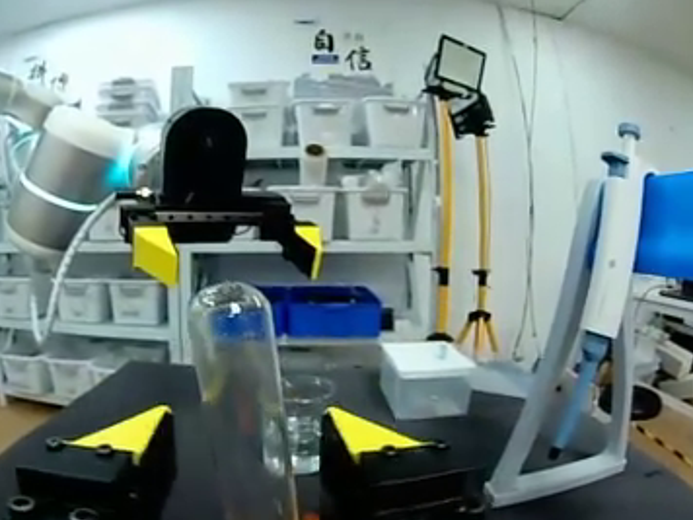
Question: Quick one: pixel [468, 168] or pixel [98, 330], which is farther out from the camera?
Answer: pixel [468, 168]

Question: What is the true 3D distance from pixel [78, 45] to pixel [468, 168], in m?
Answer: 2.68

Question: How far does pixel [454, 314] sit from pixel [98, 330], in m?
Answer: 1.97

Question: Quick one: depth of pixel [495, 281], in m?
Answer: 2.45

